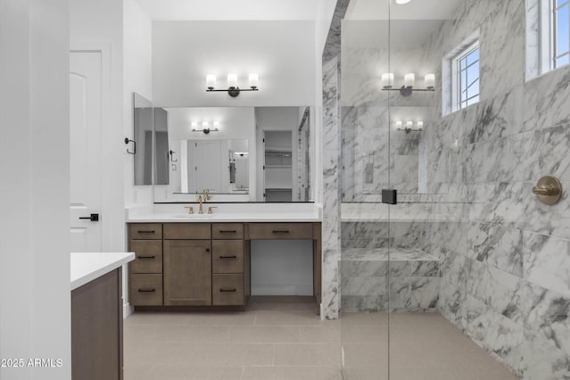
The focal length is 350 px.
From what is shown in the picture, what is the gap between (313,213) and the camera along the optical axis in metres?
3.56

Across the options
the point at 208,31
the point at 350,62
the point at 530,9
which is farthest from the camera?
the point at 208,31

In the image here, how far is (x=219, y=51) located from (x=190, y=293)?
251 centimetres

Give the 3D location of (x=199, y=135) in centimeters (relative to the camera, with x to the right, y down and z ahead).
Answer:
(-94, -60, 380)

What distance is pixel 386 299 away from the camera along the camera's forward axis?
4.10 feet

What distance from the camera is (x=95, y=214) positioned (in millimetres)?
3084

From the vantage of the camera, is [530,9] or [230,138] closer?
[530,9]

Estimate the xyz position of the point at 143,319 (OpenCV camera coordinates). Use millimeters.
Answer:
(-1248, 1142, 3063)

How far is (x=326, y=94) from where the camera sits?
9.93 ft

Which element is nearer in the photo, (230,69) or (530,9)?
(530,9)

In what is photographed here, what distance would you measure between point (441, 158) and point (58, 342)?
1050 mm

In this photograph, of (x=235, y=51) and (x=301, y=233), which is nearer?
(x=301, y=233)

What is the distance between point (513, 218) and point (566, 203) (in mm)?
70

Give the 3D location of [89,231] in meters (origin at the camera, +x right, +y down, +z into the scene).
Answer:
(-1.75, 0.37, 3.11)

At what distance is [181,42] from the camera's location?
147 inches

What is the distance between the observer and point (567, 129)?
1.53 ft

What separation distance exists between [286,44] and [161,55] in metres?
1.35

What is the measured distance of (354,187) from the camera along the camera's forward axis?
1.68 metres

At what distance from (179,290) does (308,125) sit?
6.78 feet

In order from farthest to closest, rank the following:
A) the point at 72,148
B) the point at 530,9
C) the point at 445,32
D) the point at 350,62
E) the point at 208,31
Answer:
the point at 208,31, the point at 72,148, the point at 350,62, the point at 445,32, the point at 530,9

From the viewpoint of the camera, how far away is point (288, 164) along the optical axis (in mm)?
3757

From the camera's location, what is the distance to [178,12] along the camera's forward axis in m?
3.52

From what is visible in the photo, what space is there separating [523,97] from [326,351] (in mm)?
2331
